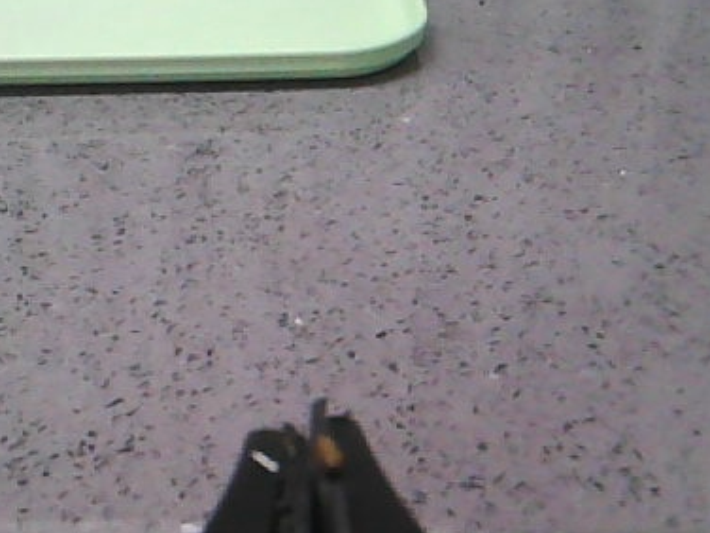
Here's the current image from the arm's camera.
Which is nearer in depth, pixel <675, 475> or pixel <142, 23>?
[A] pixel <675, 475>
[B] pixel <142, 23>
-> [A]
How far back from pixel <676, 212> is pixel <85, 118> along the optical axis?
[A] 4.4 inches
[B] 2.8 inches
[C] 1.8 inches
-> [C]
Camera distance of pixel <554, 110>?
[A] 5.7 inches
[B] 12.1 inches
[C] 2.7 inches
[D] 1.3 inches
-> [B]
